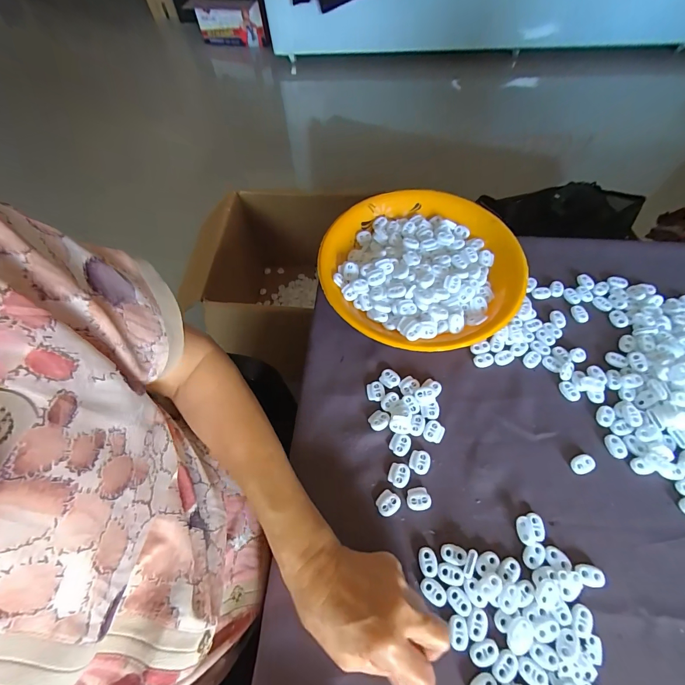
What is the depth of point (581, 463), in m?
0.34
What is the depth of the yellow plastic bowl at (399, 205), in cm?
44.7
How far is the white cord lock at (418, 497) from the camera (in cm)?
34.0
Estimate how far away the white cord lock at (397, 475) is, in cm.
35.0
